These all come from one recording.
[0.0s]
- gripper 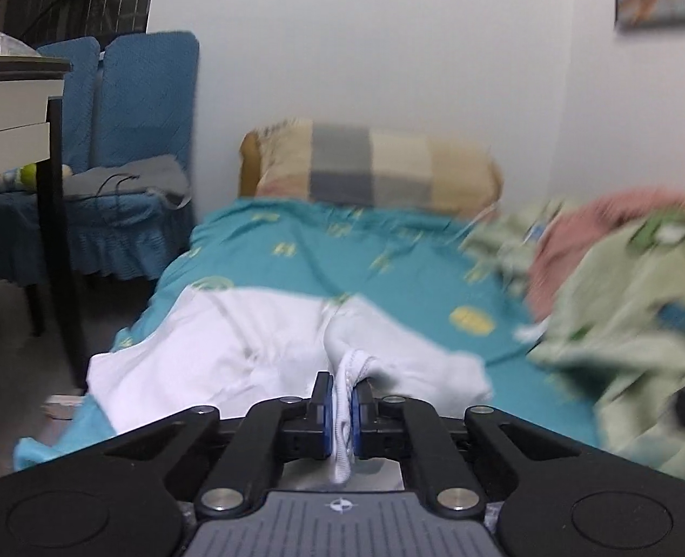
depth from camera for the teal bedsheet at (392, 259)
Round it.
0.78 meters

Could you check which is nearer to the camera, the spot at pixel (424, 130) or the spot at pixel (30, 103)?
The spot at pixel (30, 103)

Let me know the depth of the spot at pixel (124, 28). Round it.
1.16 meters

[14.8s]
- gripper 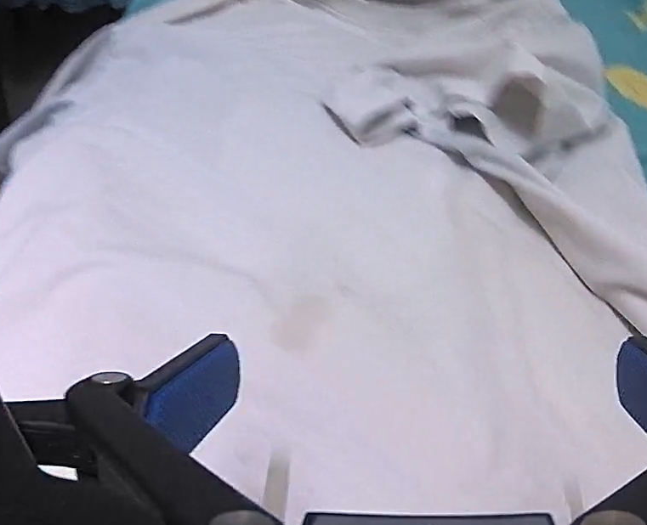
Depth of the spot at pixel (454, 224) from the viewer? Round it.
0.34 meters

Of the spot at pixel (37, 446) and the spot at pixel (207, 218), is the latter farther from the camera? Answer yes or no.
Yes

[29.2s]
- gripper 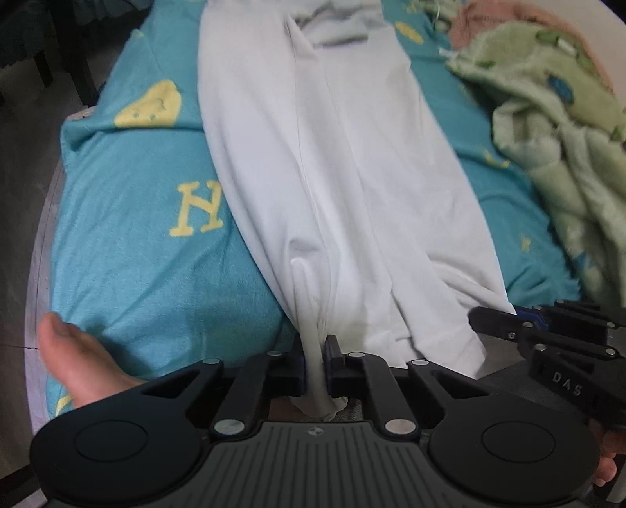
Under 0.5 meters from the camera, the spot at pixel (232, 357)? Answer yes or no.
Yes

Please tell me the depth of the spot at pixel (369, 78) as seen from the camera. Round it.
0.31 meters

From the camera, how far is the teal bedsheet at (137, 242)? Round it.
0.20 meters

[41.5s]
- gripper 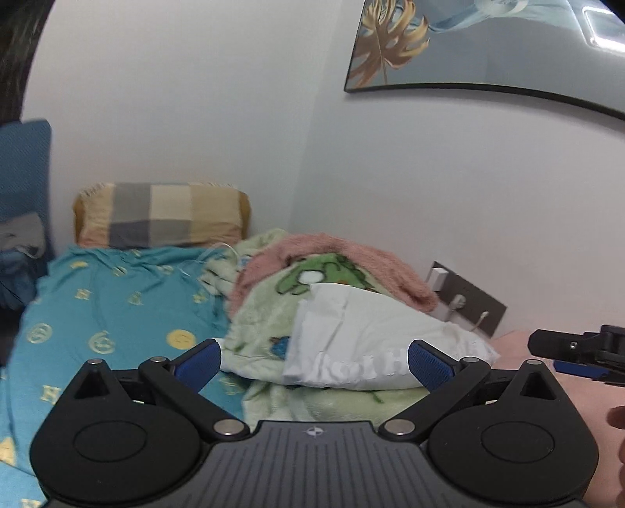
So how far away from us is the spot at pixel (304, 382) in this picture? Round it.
0.39 meters

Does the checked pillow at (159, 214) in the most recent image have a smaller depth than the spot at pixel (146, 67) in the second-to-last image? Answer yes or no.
No

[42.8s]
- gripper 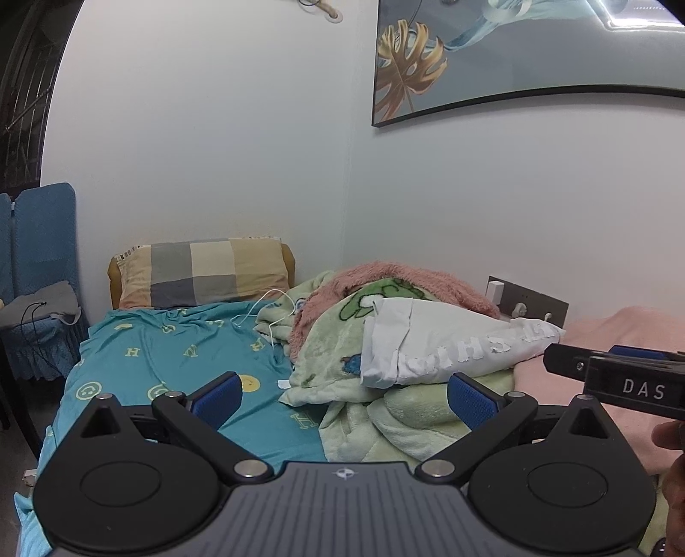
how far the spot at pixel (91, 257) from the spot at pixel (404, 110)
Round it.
1.52 meters

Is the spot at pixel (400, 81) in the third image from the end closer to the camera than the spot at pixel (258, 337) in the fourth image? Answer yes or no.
Yes

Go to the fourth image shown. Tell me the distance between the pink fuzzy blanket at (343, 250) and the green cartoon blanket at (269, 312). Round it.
0.23 meters

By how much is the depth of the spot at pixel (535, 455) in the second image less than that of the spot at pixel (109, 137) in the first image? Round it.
0.95 meters

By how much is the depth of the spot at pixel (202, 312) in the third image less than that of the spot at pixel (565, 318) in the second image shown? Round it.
0.10 meters

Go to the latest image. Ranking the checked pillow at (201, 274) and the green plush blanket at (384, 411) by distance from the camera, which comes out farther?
The checked pillow

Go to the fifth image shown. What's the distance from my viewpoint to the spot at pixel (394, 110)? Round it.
1.13 meters

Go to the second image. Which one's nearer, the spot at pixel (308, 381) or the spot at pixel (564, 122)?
The spot at pixel (308, 381)

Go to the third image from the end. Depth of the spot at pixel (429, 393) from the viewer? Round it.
0.07 meters

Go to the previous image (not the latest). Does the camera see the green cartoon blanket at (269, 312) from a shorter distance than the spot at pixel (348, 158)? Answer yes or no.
Yes

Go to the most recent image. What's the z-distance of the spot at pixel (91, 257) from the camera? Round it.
1.14 meters

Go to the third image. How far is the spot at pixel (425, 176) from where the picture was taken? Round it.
0.26 meters

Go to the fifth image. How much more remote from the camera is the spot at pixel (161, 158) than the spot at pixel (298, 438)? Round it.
0.66 meters

